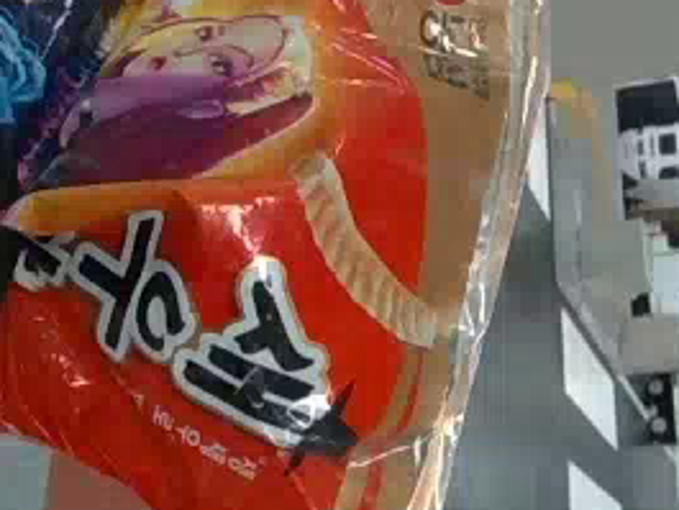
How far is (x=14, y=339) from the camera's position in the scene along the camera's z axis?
0.559ft

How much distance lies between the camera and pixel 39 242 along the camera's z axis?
0.169 meters

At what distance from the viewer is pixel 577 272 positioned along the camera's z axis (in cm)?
542.9

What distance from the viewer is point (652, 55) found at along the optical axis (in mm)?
2119

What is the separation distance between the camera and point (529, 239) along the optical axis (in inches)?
196.07

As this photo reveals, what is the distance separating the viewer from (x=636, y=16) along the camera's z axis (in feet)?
6.614
